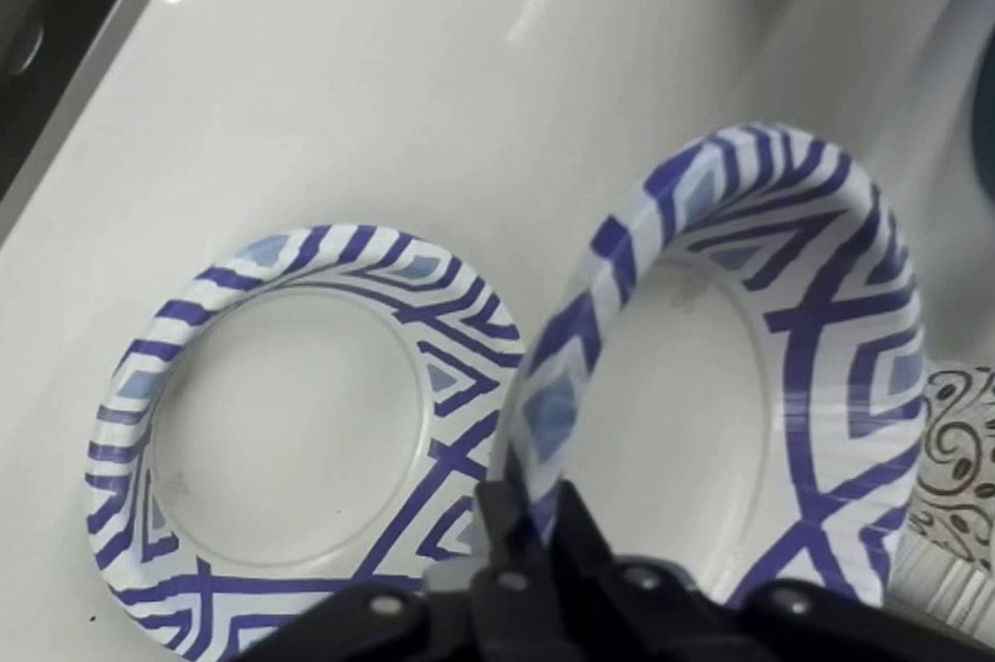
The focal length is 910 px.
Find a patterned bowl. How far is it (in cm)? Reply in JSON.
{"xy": [292, 450], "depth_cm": 31.0}
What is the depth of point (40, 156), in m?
0.271
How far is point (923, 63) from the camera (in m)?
0.399
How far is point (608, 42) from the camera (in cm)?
31.8
